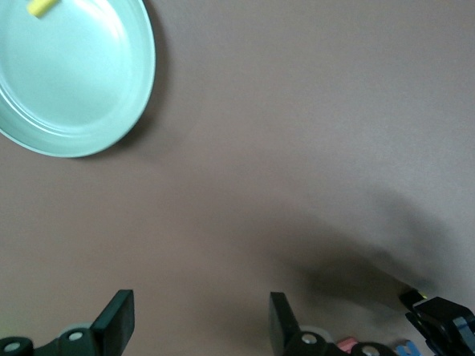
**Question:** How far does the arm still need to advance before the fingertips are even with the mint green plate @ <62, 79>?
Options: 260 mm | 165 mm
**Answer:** 165 mm

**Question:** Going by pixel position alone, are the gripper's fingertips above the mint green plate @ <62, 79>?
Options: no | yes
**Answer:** no

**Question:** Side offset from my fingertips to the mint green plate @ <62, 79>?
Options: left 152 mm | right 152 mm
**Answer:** left 152 mm

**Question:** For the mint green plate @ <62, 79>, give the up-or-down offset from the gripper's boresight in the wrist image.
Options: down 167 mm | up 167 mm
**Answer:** up 167 mm

